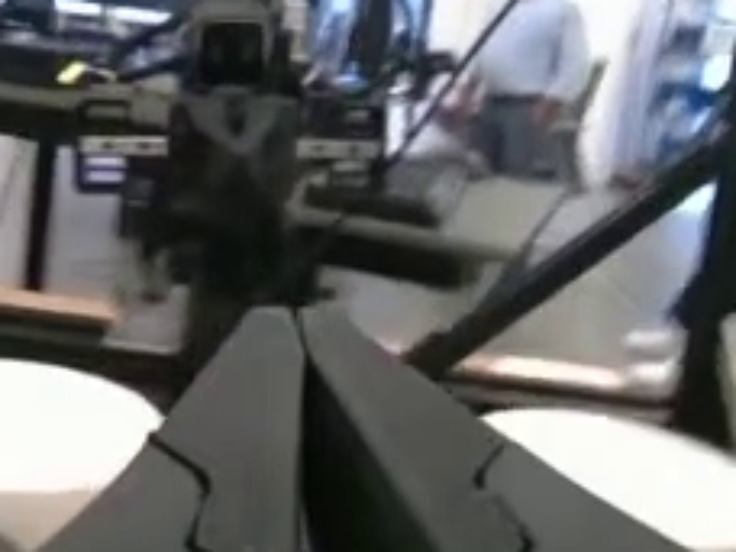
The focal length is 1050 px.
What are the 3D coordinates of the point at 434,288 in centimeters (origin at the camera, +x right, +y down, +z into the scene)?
(6.9, 1.3, 122.1)

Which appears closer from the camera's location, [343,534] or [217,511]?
[217,511]

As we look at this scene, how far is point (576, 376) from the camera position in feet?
3.016

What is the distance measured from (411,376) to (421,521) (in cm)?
2.4

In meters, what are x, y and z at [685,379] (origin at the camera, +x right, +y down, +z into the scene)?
(0.235, 0.076, 0.848)

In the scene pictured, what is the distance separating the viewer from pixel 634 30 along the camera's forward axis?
524.2cm

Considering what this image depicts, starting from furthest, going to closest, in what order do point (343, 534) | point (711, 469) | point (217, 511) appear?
point (711, 469) → point (343, 534) → point (217, 511)

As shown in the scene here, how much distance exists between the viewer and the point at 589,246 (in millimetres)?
816

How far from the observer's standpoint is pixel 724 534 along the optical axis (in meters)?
0.585

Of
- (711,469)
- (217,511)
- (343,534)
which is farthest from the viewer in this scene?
(711,469)

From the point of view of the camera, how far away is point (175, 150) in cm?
57.3

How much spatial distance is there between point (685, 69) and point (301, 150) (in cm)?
492.7

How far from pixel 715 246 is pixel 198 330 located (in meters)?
0.390

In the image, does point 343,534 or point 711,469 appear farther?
point 711,469

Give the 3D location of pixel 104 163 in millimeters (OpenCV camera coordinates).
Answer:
(-156, -67, 602)

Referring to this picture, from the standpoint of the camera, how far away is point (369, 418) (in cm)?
8.2

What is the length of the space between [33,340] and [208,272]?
14.6 cm

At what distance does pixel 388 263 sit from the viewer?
1203 mm

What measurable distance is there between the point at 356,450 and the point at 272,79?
0.557m

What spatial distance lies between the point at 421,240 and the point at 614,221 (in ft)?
1.314

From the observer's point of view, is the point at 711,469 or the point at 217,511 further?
the point at 711,469

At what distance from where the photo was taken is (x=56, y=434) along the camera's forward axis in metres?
0.560

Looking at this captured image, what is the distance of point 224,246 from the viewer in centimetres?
76.8
